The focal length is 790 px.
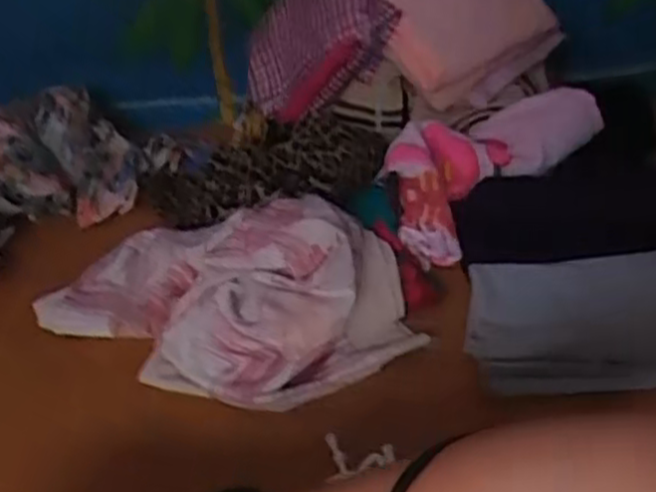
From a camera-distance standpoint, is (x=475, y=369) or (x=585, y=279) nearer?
(x=475, y=369)

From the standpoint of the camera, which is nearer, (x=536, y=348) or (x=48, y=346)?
(x=536, y=348)

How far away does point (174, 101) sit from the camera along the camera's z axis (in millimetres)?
1028

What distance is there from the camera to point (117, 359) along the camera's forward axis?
67.2cm

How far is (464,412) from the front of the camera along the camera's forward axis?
56.8 centimetres

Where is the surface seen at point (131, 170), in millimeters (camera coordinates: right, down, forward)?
(-214, -82, 888)

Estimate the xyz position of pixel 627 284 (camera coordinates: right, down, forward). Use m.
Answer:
(0.255, 0.033, 0.660)

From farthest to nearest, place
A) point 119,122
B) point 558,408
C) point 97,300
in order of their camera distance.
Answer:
point 119,122 → point 97,300 → point 558,408

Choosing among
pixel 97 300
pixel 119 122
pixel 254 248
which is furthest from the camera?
pixel 119 122

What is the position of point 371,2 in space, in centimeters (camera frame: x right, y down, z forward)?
(3.9, -21.6, 70.2)

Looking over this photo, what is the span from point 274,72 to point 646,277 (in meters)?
0.419

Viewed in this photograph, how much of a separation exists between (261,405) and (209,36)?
21.88 inches

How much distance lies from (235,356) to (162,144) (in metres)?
0.419

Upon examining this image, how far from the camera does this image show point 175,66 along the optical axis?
101.2 centimetres

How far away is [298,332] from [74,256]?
36.9cm

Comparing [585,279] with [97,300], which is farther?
[97,300]

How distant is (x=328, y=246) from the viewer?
2.021 feet

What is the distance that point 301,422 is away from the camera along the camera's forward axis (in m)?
0.580

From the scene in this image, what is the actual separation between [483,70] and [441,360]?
28.7cm

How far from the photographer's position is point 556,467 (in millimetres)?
289

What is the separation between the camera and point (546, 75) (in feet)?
3.109

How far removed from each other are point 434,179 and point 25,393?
386 millimetres

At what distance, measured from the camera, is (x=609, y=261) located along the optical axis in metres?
0.643
